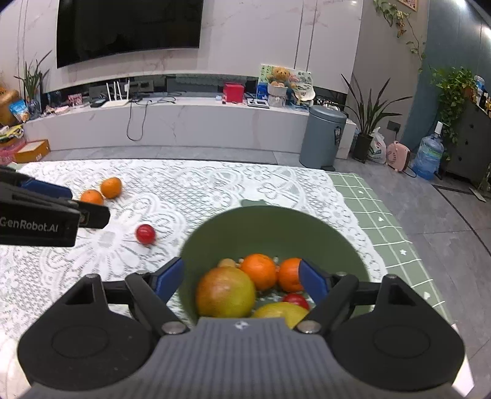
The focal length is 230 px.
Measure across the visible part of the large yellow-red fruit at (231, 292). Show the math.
Actual size: about 6.2 cm
Endpoints: (195, 292), (255, 292)
Size in pixels = 255 - 195 = 60 px
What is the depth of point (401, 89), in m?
1.551
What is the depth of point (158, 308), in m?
0.065
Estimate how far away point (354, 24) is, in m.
1.233
